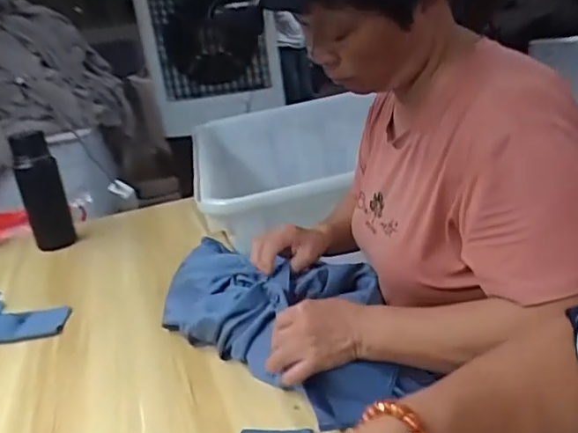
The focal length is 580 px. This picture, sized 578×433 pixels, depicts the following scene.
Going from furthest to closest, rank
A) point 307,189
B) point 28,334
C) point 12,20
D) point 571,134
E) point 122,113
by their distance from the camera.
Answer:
point 122,113, point 12,20, point 307,189, point 28,334, point 571,134

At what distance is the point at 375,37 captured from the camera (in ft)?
1.989

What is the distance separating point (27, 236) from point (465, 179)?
103.7 centimetres

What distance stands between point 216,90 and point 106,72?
0.585 metres

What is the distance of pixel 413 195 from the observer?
688 millimetres

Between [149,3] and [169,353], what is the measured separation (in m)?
2.116

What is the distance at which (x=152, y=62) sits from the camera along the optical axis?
268.7 cm

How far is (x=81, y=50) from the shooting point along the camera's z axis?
2.304 m

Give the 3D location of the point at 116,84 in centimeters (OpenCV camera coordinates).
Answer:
(-73.1, -56.0, 248.6)

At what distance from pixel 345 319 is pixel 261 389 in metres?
0.150

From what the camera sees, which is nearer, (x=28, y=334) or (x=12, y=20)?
(x=28, y=334)

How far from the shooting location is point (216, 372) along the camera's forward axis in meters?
0.708

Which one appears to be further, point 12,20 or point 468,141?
point 12,20

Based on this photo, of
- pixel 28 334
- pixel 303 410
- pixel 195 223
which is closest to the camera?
pixel 303 410

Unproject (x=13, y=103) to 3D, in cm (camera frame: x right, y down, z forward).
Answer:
(-100.6, -41.4, 215.8)

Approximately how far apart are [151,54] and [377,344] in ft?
7.679

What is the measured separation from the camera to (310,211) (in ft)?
3.575

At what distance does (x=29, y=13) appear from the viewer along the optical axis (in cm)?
219.6

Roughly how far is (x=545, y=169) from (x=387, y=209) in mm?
216

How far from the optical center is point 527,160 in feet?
1.824

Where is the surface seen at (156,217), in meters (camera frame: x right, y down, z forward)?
(-0.286, 0.003, 1.261)

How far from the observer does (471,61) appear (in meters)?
0.626

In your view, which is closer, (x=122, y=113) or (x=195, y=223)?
(x=195, y=223)
